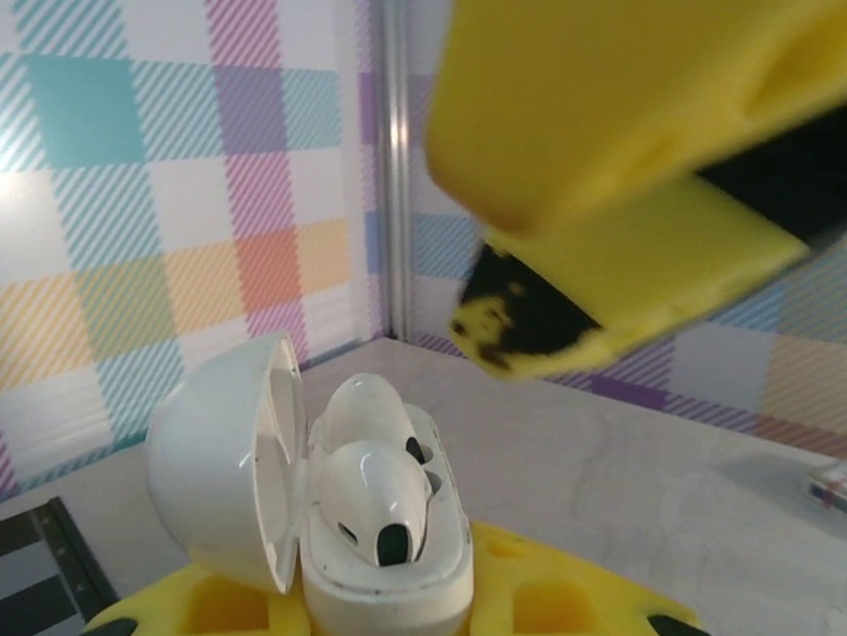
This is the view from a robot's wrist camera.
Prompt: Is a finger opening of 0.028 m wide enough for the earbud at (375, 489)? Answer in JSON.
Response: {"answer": true}

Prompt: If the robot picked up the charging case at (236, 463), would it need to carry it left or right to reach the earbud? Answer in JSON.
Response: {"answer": "right"}

